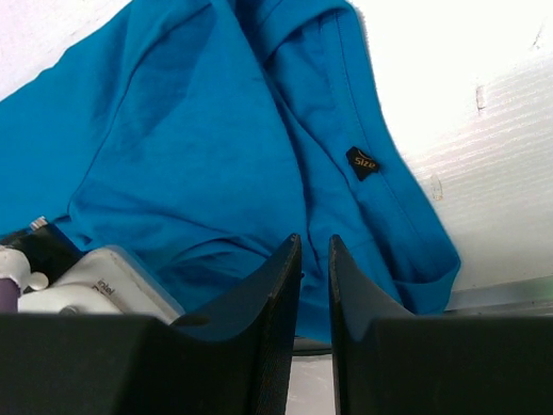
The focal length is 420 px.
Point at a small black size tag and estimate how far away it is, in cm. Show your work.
Pixel: (363, 164)
Edge pixels: (353, 147), (369, 173)
Span in pixels = √((369 − 353)² + (173 − 147)²) = 31 px
Real span ≈ 1.6 cm
Distance = focal length × real span ÷ span in pixels = 420 × 1.6 ÷ 31 = 21.7 cm
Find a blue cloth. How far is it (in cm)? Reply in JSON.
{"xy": [185, 138], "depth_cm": 25.4}
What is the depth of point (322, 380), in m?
0.269
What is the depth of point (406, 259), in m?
0.222
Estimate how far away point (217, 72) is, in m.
0.232
